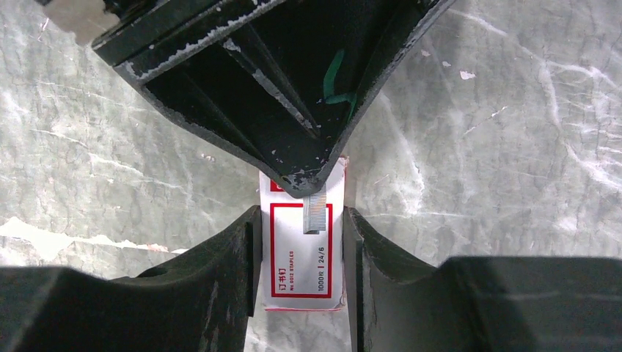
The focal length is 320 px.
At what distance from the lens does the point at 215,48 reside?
0.241 ft

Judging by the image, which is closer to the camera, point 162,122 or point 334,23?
point 334,23

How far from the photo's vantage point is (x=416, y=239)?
0.507 ft

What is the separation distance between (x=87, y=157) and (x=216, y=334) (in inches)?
5.04

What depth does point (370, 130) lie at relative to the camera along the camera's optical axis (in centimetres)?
14.9

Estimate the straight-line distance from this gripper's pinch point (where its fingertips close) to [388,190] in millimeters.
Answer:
41

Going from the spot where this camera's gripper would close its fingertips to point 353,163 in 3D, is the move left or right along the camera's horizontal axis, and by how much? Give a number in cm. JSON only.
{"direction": "right", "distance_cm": 2.3}

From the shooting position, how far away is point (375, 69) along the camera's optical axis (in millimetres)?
83

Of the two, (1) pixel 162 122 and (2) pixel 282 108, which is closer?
(2) pixel 282 108

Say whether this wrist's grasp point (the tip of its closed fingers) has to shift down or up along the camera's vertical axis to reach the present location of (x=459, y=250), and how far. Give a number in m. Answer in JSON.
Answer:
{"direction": "down", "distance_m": 0.018}

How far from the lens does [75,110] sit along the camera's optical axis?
0.494 feet

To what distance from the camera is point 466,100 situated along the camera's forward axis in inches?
5.75

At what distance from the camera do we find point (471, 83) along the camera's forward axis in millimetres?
145

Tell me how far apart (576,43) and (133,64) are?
176 mm

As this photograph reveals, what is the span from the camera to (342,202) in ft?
0.45

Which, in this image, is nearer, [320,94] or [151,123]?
[320,94]

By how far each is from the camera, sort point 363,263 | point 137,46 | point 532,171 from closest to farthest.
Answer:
point 137,46, point 363,263, point 532,171

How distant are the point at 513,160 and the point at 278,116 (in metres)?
0.12

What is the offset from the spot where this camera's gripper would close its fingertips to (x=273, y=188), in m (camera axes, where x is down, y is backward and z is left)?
(-0.013, 0.011, 0.013)

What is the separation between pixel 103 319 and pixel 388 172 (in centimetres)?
12.8

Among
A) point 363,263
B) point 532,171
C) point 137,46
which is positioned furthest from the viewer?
point 532,171

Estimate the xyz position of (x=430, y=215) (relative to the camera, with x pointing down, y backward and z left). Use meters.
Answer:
(0.020, -0.153, -0.055)

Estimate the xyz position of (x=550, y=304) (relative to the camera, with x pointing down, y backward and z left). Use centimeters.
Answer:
(1.3, -3.1, -2.3)

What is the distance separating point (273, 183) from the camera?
5.42 inches

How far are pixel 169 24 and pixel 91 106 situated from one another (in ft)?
0.40

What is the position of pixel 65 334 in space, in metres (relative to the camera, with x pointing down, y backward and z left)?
(0.017, -0.034, 0.027)

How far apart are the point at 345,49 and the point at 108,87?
0.13 metres
